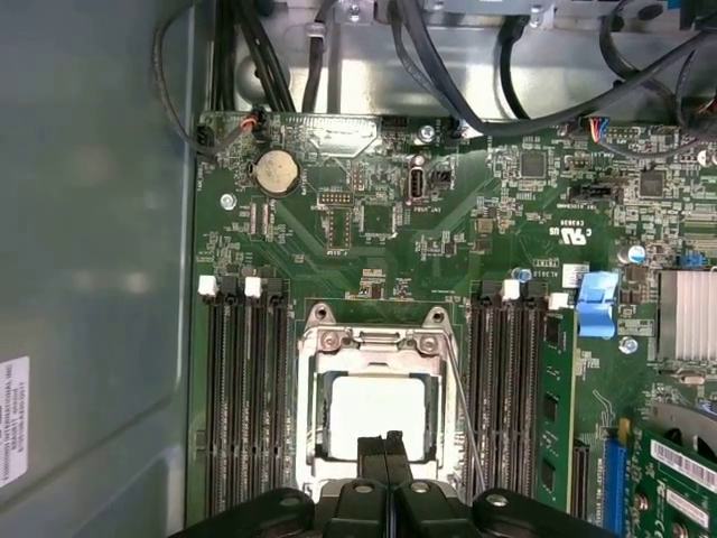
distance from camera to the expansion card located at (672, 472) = 17 centimetres
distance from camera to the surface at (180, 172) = 20 centimetres
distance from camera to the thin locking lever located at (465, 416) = 21 centimetres
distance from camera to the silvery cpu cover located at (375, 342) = 21 centimetres
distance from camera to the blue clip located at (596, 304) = 21 centimetres
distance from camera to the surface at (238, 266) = 21 centimetres
